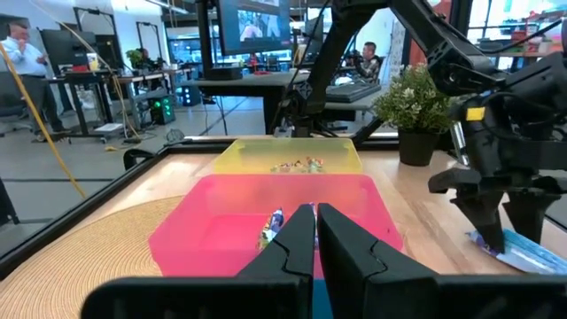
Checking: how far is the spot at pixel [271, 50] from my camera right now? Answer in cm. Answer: Depth: 158.2 centimetres.
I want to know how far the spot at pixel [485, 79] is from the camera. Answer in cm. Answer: 37.7 centimetres or so.
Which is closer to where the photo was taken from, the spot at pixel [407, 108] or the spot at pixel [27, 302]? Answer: The spot at pixel [27, 302] sits closer.
